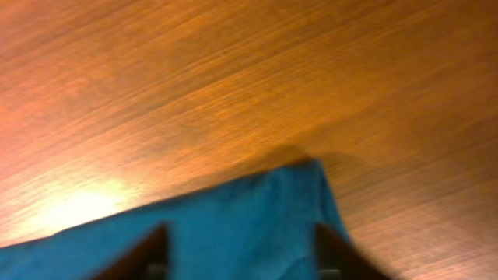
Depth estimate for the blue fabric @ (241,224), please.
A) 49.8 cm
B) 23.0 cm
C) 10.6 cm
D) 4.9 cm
B) 23.0 cm

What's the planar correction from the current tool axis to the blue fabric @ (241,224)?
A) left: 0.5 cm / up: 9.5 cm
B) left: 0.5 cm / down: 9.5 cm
B) left: 0.5 cm / down: 9.5 cm

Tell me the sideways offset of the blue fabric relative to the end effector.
left: 0.5 cm

